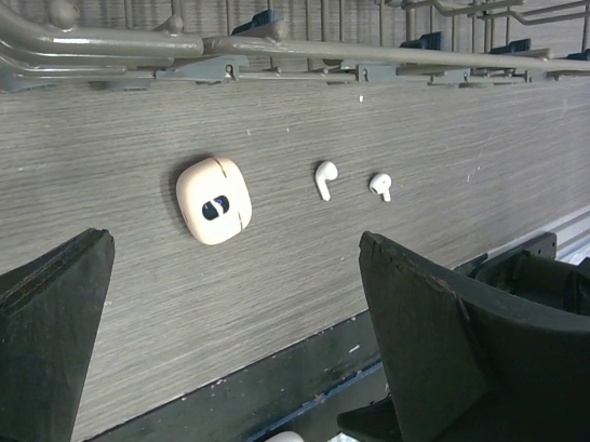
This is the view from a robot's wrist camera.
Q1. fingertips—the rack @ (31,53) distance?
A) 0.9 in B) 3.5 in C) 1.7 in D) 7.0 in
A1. B

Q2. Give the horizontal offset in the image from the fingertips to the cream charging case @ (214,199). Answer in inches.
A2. 0.6 in left

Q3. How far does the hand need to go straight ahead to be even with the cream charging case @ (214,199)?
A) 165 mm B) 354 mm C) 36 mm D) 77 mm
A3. D

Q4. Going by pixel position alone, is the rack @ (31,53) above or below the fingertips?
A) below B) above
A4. B

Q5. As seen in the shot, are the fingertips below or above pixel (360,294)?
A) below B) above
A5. B

